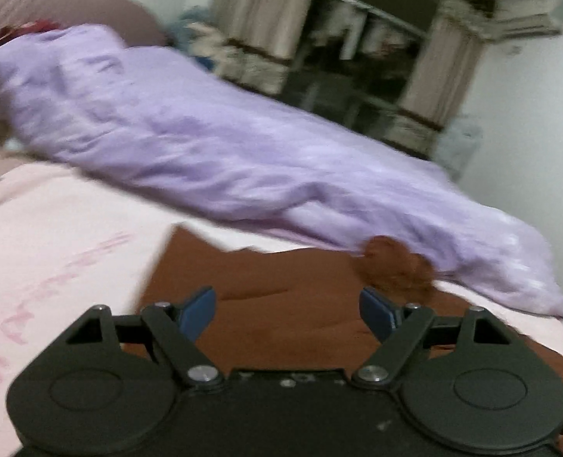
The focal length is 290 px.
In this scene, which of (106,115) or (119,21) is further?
(119,21)

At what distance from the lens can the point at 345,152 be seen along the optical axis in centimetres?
70.2

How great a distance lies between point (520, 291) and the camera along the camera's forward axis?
0.481m

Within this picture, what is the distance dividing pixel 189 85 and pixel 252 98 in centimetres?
37.3

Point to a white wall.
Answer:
(534,123)

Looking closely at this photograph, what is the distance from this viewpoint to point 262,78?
205.6 cm

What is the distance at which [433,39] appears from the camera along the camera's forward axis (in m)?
1.847

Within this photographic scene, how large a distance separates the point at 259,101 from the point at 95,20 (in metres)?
0.971

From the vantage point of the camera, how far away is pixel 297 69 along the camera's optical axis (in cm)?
300.8

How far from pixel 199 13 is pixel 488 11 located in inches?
106.29

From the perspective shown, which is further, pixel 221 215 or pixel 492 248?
pixel 492 248

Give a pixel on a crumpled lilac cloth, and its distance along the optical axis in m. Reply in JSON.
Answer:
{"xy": [205, 142], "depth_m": 0.499}

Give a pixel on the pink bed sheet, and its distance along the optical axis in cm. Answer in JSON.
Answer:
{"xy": [50, 247], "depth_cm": 25.3}

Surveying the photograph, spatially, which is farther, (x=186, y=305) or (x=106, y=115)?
(x=106, y=115)

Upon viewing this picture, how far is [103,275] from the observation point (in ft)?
0.852

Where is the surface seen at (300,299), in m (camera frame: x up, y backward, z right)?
(-0.077, -0.304, 0.020)

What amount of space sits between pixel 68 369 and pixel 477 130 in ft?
8.930

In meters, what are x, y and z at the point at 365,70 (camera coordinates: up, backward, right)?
(1.850, -2.919, 0.975)

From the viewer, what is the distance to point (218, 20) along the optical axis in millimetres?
1988

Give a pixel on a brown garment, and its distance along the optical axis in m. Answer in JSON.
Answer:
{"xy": [283, 278], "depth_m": 0.323}

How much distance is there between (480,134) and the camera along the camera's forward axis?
76.93 inches
